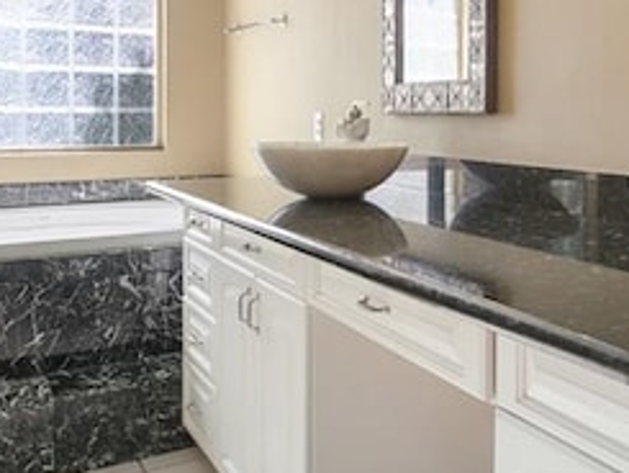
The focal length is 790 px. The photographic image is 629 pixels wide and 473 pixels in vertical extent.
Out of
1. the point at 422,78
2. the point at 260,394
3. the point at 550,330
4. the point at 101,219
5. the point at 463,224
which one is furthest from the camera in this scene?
the point at 101,219

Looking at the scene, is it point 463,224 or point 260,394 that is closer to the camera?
point 463,224

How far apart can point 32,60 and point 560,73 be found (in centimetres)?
297

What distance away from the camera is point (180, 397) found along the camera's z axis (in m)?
2.85

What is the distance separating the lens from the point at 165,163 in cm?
436

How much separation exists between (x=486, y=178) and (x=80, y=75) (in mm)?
2668

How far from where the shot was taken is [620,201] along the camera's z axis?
1634mm

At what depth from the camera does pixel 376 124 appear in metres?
2.78

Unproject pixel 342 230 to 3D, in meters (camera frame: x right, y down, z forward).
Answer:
(0.06, -0.02, 1.64)

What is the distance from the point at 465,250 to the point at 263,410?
828mm

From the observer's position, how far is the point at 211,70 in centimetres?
434

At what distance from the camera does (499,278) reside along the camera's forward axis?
1.13 m

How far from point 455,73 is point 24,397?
5.33 feet

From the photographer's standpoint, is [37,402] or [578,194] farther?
[37,402]

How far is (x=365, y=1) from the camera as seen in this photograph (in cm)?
277

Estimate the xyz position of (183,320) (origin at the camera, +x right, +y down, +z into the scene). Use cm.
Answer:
(-39, 25, 279)

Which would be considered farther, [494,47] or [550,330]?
[494,47]

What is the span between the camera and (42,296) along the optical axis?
9.57 feet

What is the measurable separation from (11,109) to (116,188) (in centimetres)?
59

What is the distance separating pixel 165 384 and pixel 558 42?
1.72m

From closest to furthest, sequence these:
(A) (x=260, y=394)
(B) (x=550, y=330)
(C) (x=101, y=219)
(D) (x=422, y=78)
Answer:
(B) (x=550, y=330) < (A) (x=260, y=394) < (D) (x=422, y=78) < (C) (x=101, y=219)

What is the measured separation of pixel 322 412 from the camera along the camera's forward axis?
1735 mm

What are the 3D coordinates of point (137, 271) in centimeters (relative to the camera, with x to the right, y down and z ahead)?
(-58, 10, 300)
